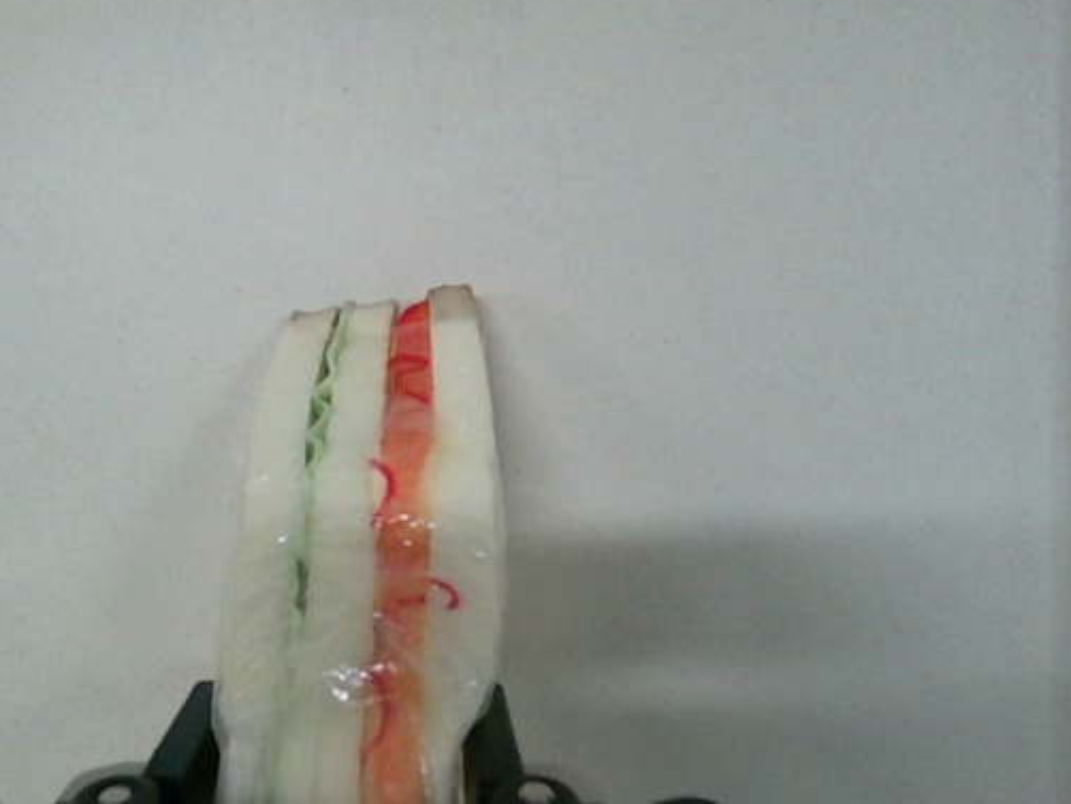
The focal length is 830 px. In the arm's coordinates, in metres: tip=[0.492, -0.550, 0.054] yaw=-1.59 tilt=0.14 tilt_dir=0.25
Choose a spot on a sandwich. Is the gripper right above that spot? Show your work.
Sandwich: at (363, 638)
Spot straight below the gripper: (352, 721)
Error right in the picture ≈ 0.006 m
Error up in the picture ≈ 0.023 m
Picture right, in the arm's axes = (cos(yaw), sin(yaw)) = (cos(-1.59), sin(-1.59)) = (-0.019, -1.000)
Picture up, in the arm's axes = (-sin(yaw), cos(yaw)) = (1.000, -0.019)
Move = error right × picture right + error up × picture up = 0.006 × (-0.019, -1.000) + 0.023 × (1.000, -0.019) = (0.023, -0.006) m
Goal = tip + move = (0.492, -0.550) + (0.023, -0.006) = (0.515, -0.556) m
Distance to move = √(0.023² + (-0.006)²) = 0.024 m
Lined up (within 0.02 m)? 0.024 ≥ 0.02, so no
